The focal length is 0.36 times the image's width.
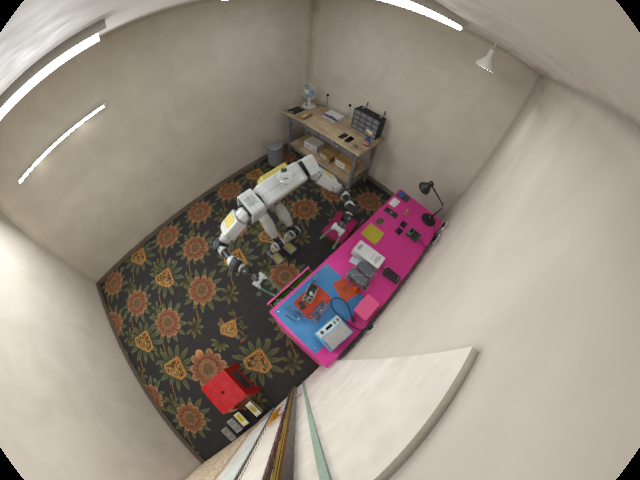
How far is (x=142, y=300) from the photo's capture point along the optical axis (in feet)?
7.359

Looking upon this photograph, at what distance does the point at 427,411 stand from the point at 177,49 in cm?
283.8

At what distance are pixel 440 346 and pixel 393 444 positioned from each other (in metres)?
0.269

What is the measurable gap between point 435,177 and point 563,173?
258.2cm

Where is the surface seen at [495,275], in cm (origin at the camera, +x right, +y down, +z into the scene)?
(41.4, 8.4, 42.8)

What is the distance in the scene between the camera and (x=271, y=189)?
1.553m

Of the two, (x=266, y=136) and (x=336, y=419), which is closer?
(x=336, y=419)

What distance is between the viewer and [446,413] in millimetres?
234

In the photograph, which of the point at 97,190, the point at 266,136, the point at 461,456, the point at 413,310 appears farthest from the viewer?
the point at 266,136

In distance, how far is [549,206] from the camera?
1.066 ft

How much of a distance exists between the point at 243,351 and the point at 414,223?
2243 millimetres

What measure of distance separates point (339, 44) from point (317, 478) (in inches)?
140.16

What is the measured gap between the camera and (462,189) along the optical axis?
7.961 ft

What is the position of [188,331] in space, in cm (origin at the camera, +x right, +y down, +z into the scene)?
(-149.0, 103.7, 216.8)

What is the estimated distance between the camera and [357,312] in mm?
1689

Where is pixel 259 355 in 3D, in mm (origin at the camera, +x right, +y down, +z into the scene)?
(-636, 1215, 2152)

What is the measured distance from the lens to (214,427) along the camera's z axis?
1.669 meters

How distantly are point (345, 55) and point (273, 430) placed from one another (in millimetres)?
3735

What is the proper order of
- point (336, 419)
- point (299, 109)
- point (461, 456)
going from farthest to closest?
point (299, 109)
point (336, 419)
point (461, 456)

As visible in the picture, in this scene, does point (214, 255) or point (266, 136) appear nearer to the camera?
point (214, 255)

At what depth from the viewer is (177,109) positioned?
188.0cm

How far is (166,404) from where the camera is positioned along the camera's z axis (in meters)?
1.688

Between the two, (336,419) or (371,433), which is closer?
(371,433)
